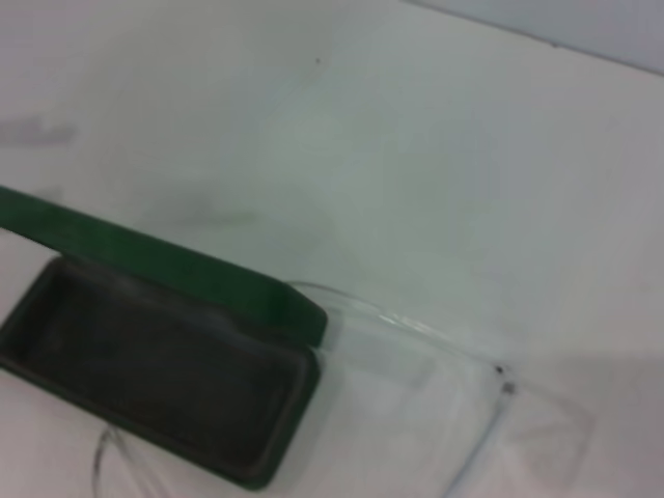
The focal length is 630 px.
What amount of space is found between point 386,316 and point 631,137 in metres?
0.160

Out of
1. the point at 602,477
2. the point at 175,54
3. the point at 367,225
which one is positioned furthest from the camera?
the point at 175,54

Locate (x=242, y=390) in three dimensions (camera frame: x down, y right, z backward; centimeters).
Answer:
(6.1, -4.2, -27.3)

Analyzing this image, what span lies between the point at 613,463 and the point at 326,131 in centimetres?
22.0

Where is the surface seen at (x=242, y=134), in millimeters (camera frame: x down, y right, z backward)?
(-68, -56, -367)

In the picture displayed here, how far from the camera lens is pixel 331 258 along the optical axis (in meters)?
0.311

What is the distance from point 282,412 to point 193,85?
0.226 m

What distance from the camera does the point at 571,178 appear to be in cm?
31.6

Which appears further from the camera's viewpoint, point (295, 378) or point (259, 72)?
point (259, 72)

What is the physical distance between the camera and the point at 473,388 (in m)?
0.265

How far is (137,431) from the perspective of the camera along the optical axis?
27.4cm

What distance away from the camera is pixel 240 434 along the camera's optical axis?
264 millimetres

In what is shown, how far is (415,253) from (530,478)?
0.112 metres

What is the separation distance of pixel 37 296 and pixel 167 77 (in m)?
0.168

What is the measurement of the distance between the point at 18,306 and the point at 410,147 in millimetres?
213

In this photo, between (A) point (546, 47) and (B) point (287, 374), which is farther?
(A) point (546, 47)

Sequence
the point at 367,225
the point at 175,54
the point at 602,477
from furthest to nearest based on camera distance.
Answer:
the point at 175,54, the point at 367,225, the point at 602,477

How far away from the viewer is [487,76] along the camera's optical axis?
0.363m

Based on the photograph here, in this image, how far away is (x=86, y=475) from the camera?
27.3 centimetres

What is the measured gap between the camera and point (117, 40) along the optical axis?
0.431m

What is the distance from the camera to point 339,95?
372mm

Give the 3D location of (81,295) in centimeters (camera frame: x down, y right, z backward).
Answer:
(2.2, -12.5, -30.9)

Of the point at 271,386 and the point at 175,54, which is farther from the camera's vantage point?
the point at 175,54
